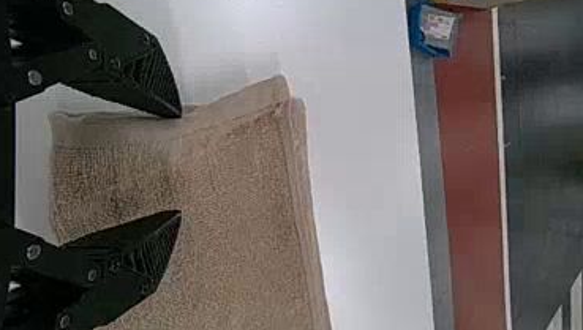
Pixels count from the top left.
Q1. Which is farther away in this picture, point (x=324, y=215) or point (x=544, y=202)? Use a full sentence.
A1. Out of point (x=324, y=215) and point (x=544, y=202), the one further from the camera is point (x=544, y=202).

Q2. Camera-wise, point (x=440, y=215) or point (x=398, y=18), which is closer? Use a full sentence.
A2. Of point (x=440, y=215) and point (x=398, y=18), the camera is closer to point (x=398, y=18).

Q3. how far between point (x=381, y=150) and point (x=398, y=18)
Roughly is fine. Use a full sentence.
A3. The direct distance between point (x=381, y=150) and point (x=398, y=18) works out to 0.14 m.

Q4. Roughly how far is point (x=324, y=215) from point (x=440, y=215) in the actual scene? Roughly is fine. Use a full sentence.
A4. Point (x=324, y=215) and point (x=440, y=215) are 1.90 m apart.

Q5. Checking: how far is point (x=330, y=33) from my camera right now? Roughly is fine. Use a full sentence.
A5. Point (x=330, y=33) lies at roughly 0.31 m from the camera.

